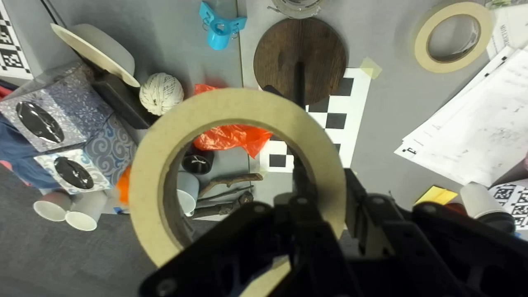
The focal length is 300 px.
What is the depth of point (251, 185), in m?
0.797
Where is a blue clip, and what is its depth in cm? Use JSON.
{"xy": [224, 27], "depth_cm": 48.3}
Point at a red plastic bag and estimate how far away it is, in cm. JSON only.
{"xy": [228, 136], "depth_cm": 66.0}
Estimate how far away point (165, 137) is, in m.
0.141
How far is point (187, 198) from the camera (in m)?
0.749
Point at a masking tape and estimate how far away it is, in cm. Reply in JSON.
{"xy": [448, 66], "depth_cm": 52.7}
